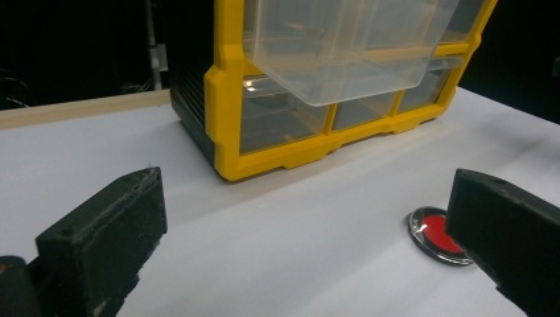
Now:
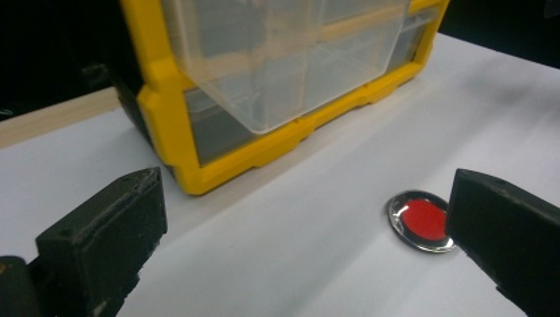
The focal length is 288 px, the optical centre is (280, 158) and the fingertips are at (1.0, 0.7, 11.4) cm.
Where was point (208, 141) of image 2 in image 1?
[248, 136]
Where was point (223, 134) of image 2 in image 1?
[262, 133]
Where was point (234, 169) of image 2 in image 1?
[266, 164]
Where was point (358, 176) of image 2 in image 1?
[380, 189]
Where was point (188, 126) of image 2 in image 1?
[240, 109]
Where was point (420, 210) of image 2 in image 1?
[439, 224]
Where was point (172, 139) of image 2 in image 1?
[224, 117]
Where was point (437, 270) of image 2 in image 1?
[455, 279]
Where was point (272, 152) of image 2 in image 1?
[301, 157]
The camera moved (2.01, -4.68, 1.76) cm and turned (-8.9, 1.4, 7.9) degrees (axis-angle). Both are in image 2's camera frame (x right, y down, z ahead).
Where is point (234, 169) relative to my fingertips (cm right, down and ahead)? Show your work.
Same point in image 1: (266, 164)
Lens distortion: small
Without the rotation = (266, 164) rotated by (8.9, -1.4, -7.9) degrees = (257, 122)
Parallax in y = 122 - 169 = -47 px
Pixels from centre = 122 - 158 = -36 px
Depth = (focal length * move down - pixels from centre * move ahead) / parallax = (288 * (-4.68) - (-36) * 1.76) / (-47) = (-1347.84 - (-63.36)) / (-47) = -1284.48 / (-47) = 27.3 cm
Right of the camera = (x - centre x) * depth / focal length = (234 - 280) * 27.3 / 288 = -4.4 cm
Down from the camera = (y - centre y) * depth / focal length = (169 - 158) * 27.3 / 288 = 1.0 cm
Offset = (right, down, depth) - fingertips = (-4.4, 1.0, 27.3) - (1.0, 0.7, 11.4) = (-5.4, 0.3, 15.9) cm
Would the fingertips close on that exact spot? no
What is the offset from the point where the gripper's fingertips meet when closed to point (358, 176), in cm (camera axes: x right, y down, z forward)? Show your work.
Same point in image 1: (380, 189)
Lens distortion: small
Without the rotation = (380, 189) rotated by (8.9, -1.4, -7.9) degrees = (372, 131)
Parallax in y = 131 - 176 = -45 px
Pixels from centre = 131 - 158 = -27 px
Depth = (focal length * move down - pixels from centre * move ahead) / parallax = (288 * (-4.68) - (-27) * 1.76) / (-45) = (-1347.84 - (-47.52)) / (-45) = -1300.32 / (-45) = 28.9 cm
Right of the camera = (x - centre x) * depth / focal length = (358 - 280) * 28.9 / 288 = 7.8 cm
Down from the camera = (y - centre y) * depth / focal length = (176 - 158) * 28.9 / 288 = 1.8 cm
Offset = (right, down, depth) - fingertips = (7.8, 1.8, 28.9) - (1.0, 0.7, 11.4) = (6.8, 1.1, 17.5) cm
Would the fingertips close on that exact spot? no
